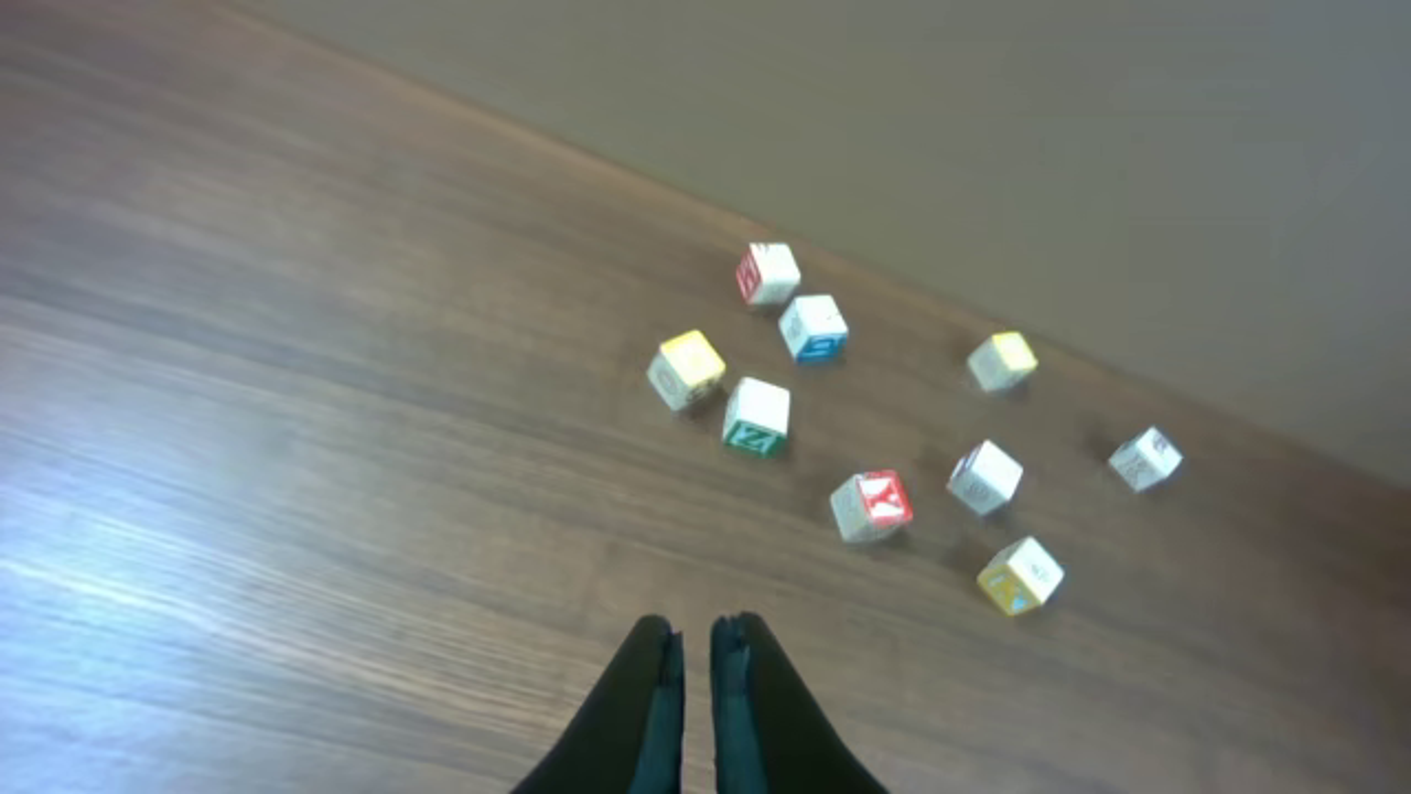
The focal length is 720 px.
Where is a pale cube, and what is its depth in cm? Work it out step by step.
Pixel: (1002, 362)
Opposite edges: (975, 377), (1028, 345)
Apparent size = √((1028 − 975)² + (377 − 345)²) = 62 px
Physical size ≈ 4.3 cm
Depth = focal length × physical size / apparent size = 720 × 4.3 / 62 = 49.9 cm
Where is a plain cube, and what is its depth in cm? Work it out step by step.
Pixel: (1143, 462)
Opposite edges: (1125, 478), (1166, 441)
Apparent size = √((1166 − 1125)² + (478 − 441)²) = 55 px
Physical size ≈ 3.8 cm
Depth = focal length × physical size / apparent size = 720 × 3.8 / 55 = 49.7 cm
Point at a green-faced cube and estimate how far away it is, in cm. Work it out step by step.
Pixel: (757, 411)
Opposite edges: (748, 452), (768, 384)
Apparent size = √((768 − 748)² + (452 − 384)²) = 71 px
Physical size ≈ 4.2 cm
Depth = focal length × physical size / apparent size = 720 × 4.2 / 71 = 42.6 cm
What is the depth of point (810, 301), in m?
0.473
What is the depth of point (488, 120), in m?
0.512
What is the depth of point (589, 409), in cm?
41.0
